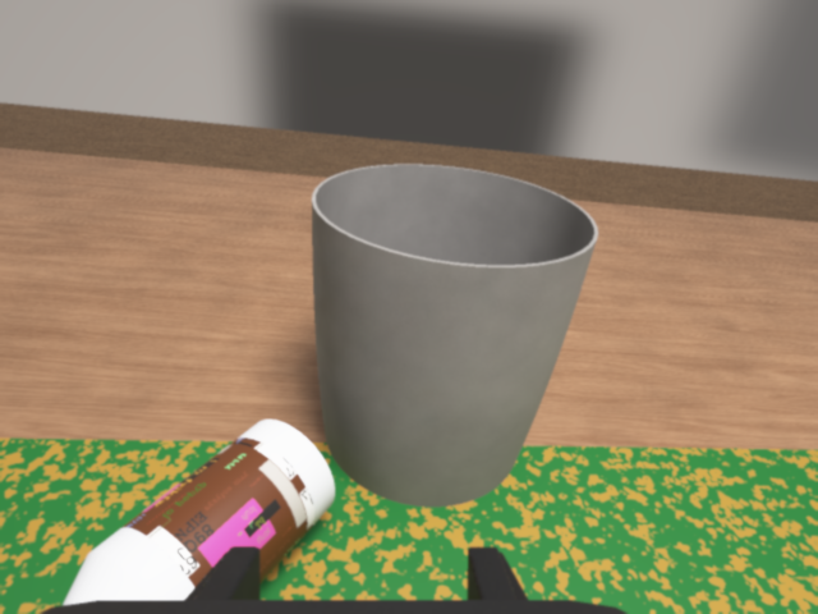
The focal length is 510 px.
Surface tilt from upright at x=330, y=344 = 3°
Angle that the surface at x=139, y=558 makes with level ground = 5°
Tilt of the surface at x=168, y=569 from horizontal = 26°
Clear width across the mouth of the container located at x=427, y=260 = 136 millimetres
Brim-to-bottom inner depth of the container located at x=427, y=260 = 144 millimetres
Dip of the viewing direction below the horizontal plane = 30°
